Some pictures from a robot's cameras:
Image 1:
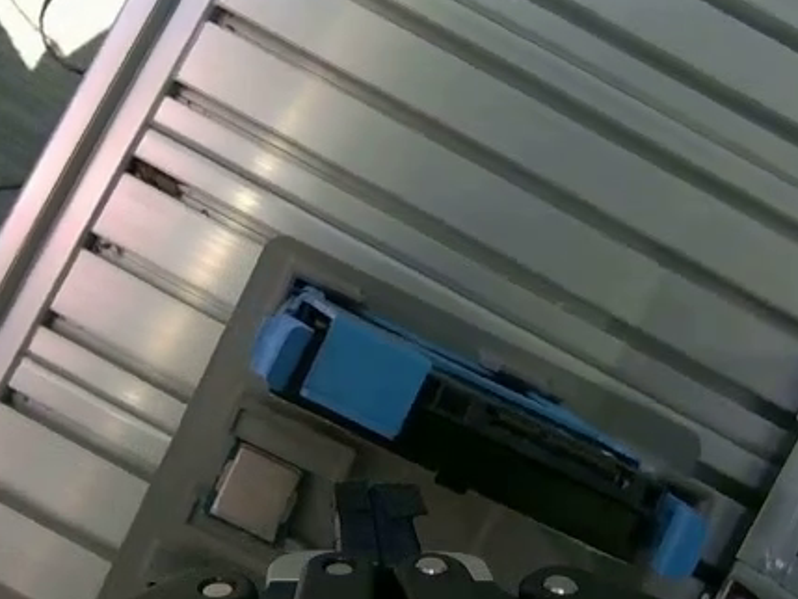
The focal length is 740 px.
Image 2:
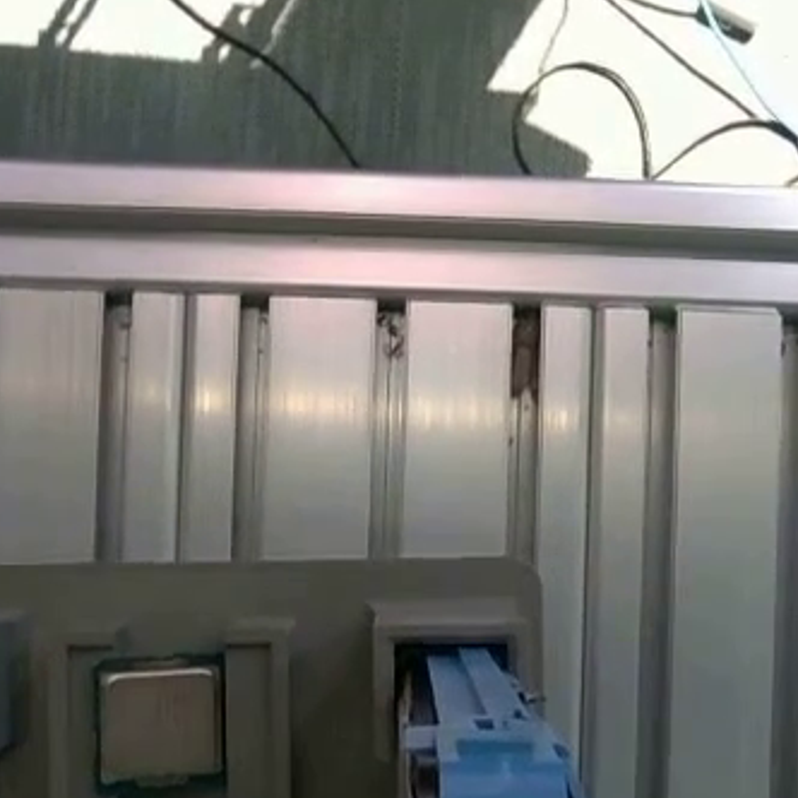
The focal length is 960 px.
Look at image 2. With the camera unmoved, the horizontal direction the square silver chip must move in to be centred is right.
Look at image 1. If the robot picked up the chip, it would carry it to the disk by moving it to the right in the frame.
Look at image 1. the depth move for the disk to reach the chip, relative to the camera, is farther
